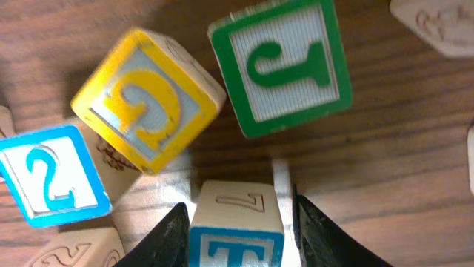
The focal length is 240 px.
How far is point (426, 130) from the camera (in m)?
0.095
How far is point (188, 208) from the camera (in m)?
0.108
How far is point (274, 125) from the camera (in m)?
0.065
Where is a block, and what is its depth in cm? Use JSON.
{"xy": [149, 100], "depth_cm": 6.4}
